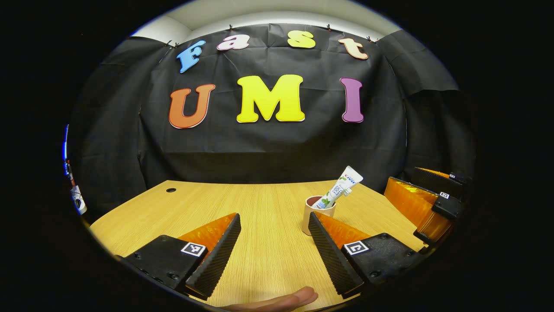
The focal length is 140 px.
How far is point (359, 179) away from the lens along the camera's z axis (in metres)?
0.25

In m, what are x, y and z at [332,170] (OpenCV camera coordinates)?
(0.317, 0.062, 0.713)

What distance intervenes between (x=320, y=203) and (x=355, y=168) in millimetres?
553

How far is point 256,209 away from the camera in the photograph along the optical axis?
0.44 m

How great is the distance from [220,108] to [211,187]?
462 mm

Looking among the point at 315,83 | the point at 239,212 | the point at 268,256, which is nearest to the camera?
the point at 268,256

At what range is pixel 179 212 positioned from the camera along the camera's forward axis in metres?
0.37

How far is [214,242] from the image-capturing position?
0.271ft

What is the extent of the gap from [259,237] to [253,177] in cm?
43.1

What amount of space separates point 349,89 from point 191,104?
894 millimetres

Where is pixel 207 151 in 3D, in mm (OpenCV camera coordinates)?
(-348, -48, 659)

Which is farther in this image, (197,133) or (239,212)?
(197,133)

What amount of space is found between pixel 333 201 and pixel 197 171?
26.98 inches

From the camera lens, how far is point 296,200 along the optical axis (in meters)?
0.51

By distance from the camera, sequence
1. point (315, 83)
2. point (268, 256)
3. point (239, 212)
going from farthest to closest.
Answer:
point (315, 83) > point (239, 212) > point (268, 256)

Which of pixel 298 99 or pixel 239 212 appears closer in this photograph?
pixel 239 212

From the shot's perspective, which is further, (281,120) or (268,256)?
(281,120)

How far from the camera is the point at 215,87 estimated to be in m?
0.62

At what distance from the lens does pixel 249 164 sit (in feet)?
2.25

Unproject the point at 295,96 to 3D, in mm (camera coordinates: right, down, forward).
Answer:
(106, -368, 632)

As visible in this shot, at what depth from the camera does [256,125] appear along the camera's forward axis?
0.66 meters

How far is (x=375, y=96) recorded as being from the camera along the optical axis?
24.33 inches

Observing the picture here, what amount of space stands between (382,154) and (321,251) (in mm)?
809
